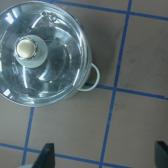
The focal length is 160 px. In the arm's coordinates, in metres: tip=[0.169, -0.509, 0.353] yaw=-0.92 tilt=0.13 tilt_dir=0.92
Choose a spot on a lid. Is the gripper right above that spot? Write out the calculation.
Lid: pixel (58, 74)
Spot straight below the gripper: (99, 107)
Gap right in the picture: about -0.112 m
Gap up in the picture: about 0.098 m
Picture right, in the arm's axes = (cos(yaw), sin(yaw)) = (cos(-0.92), sin(-0.92)) = (0.606, -0.796)
Picture up, in the arm's axes = (-sin(yaw), cos(yaw)) = (0.796, 0.606)
Move = gap right * picture right + gap up * picture up = -0.112 * (0.606, -0.796) + 0.098 * (0.796, 0.606) = (0.010, 0.149) m
Goal = tip + move = (0.169, -0.509) + (0.010, 0.149) = (0.179, -0.360) m
Length of the move = sqrt(0.010^2 + 0.149^2) = 0.149 m
Lined up (within 0.02 m)? 0.149 >= 0.02, so no
